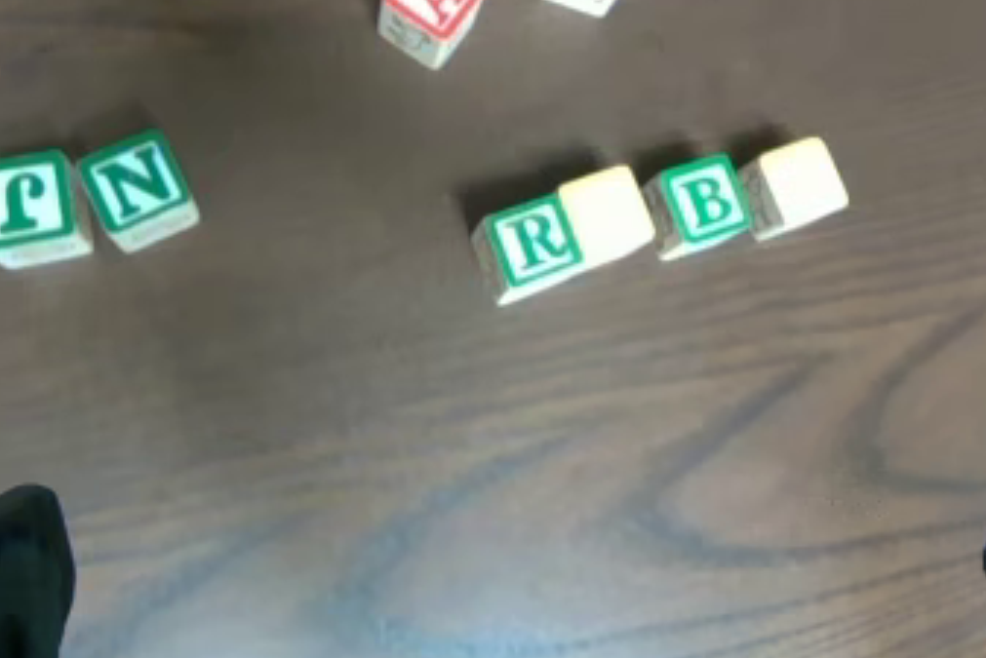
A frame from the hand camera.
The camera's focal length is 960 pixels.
<question>If we only count the gripper's forward direction, how far is the green-lettered block located at column 136, row 185 from the fingertips (centimetres)?</question>
<answer>About 21.6 cm.</answer>
<question>Which way is the green-lettered block located at column 136, row 185 from the fingertips, left or right, and how far (centimetres)?</question>
<answer>Left 12.8 cm.</answer>
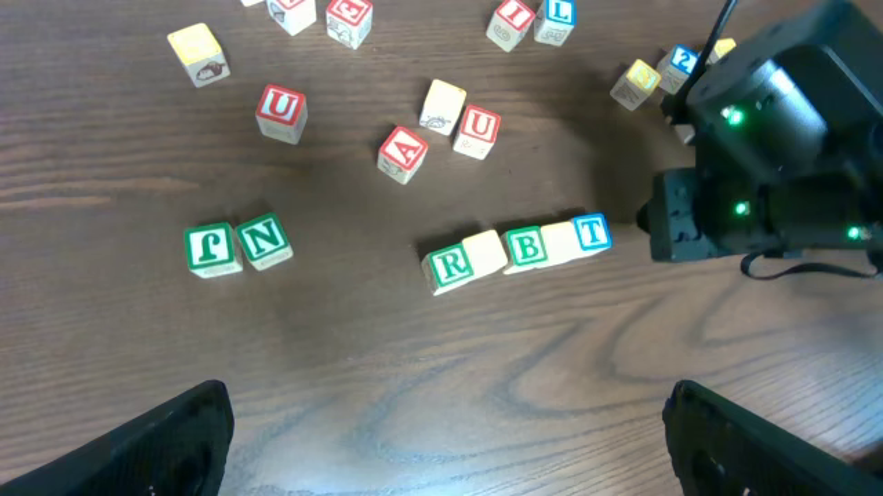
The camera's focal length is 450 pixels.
<question>If we only count the gripper's forward direction, how far is the pale block located at column 446, row 97 from the fingertips (centimetres)?</question>
<answer>About 32.4 cm.</answer>
<question>Which way is the green-lettered block located at column 268, row 250 from the fingertips, left or right, and how far (centimetres)?</question>
<answer>Left 12.4 cm.</answer>
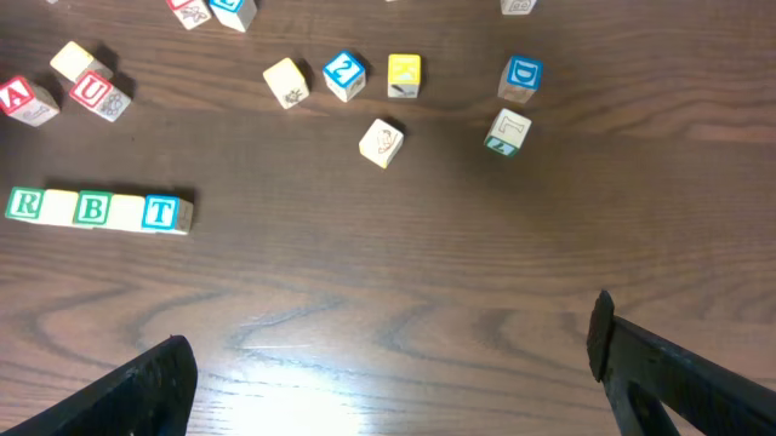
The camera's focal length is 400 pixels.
<question>If we only count the gripper's forward direction, how far is the green block located at column 26, row 201 from the fingertips (centimetres)?</question>
<answer>About 24.7 cm.</answer>
<question>Which way is the pale block located at column 381, row 143 from the fingertips, left or right, and how far (centimetres)?</question>
<answer>Left 0.5 cm.</answer>
